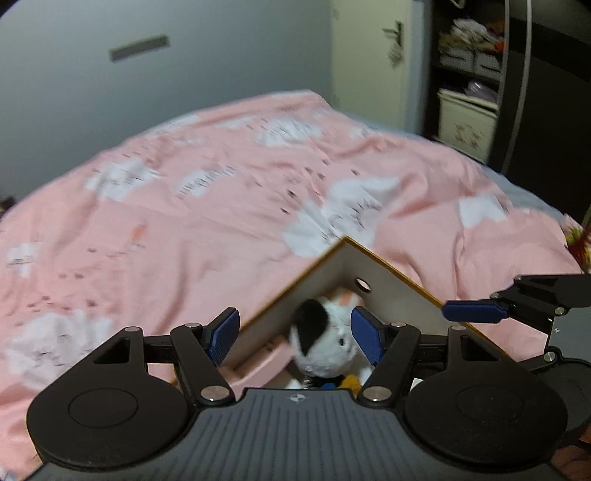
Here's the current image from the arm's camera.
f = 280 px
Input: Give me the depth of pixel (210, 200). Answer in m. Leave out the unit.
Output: 0.564
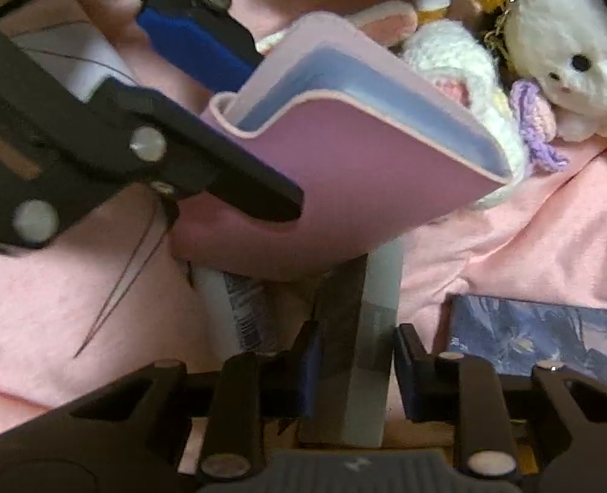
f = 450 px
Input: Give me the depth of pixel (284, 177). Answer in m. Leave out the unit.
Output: 0.120
